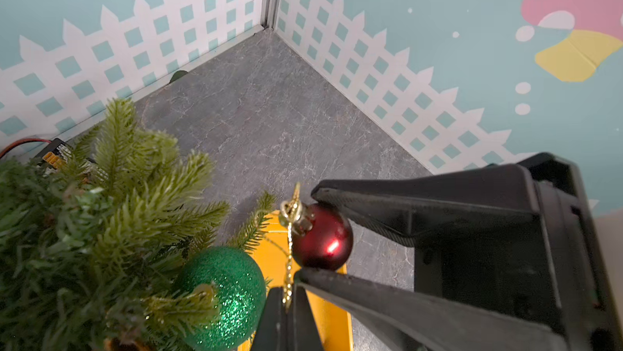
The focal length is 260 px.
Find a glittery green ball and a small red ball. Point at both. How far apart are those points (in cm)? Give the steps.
Glittery green ball: pixel (222, 266), depth ≈ 14.9 cm
Small red ball: pixel (321, 248), depth ≈ 10.9 cm
Offset across the image ≈ 5.4 cm
Depth offset = 14.9 − 10.9 = 4.0 cm
Straight-line distance = √(offset across the image² + depth offset²) = √(5.4² + 4.0²) = 6.7 cm
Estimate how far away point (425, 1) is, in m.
0.473
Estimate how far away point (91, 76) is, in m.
0.483
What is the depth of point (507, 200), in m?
0.089
